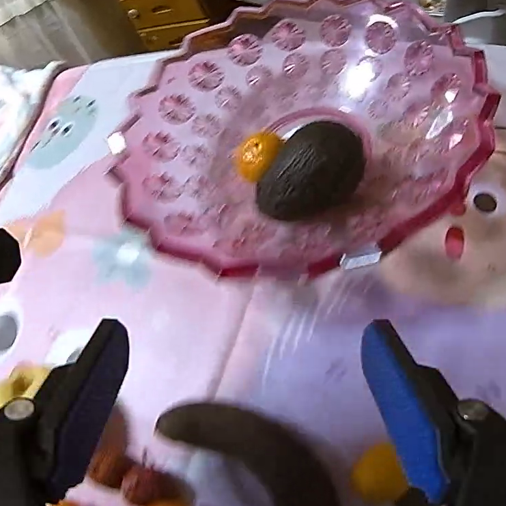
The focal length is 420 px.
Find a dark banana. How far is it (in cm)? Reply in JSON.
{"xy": [264, 464], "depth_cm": 18.8}
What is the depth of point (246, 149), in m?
0.297
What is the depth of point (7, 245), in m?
0.125
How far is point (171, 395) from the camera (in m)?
0.252
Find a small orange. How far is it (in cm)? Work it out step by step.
Location: (257, 156)
Edges: (239, 175), (272, 132)
Size in pixels = √((272 - 239)² + (175 - 132)²) = 54 px
Actual size ≈ 3.9 cm
Depth = focal length · actual size / size in pixels = 420 · 3.9 / 54 = 30.3 cm
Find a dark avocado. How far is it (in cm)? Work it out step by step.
Location: (309, 169)
Edges: (283, 221), (346, 125)
Size in pixels = √((346 - 283)² + (221 - 125)²) = 115 px
Actual size ≈ 7.3 cm
Depth = focal length · actual size / size in pixels = 420 · 7.3 / 115 = 26.7 cm
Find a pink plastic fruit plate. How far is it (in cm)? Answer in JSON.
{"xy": [174, 156], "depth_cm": 31.7}
